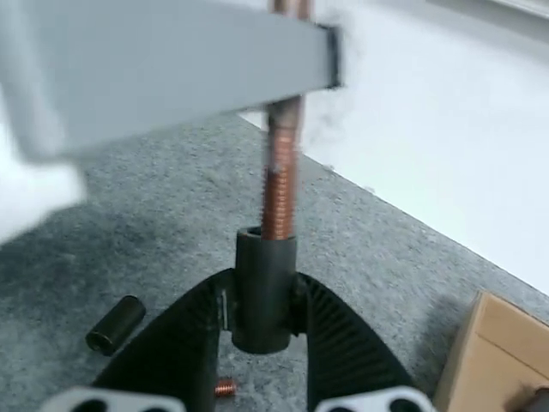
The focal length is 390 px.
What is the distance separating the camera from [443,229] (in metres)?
0.470

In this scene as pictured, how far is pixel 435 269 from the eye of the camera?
0.403m

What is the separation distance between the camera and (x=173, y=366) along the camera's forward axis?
0.269ft

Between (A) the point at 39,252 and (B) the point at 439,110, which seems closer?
(A) the point at 39,252

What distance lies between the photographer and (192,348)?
89mm

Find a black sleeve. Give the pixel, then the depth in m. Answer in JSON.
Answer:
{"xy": [263, 258], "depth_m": 0.120}

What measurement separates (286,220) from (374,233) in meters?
0.321

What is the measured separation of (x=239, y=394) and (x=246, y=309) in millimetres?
132

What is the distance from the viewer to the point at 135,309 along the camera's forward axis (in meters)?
0.242

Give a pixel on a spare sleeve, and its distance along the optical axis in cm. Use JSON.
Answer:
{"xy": [116, 324], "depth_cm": 22.9}

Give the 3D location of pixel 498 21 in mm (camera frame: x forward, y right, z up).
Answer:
(374, 207, 178)

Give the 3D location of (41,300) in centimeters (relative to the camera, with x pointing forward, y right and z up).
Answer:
(24.2, -15.2, -5.9)

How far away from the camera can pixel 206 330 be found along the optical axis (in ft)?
0.316

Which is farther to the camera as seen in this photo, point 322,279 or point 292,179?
point 322,279

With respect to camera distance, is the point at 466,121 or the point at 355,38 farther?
the point at 355,38

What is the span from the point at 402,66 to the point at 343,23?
0.298ft

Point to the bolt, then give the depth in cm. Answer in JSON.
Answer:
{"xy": [280, 202], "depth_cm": 12.0}

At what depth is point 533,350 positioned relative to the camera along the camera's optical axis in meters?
0.312

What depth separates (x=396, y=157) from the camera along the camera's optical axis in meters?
0.477

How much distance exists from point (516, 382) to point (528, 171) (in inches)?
8.34

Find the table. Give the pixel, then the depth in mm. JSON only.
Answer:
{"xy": [128, 223], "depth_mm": 323}
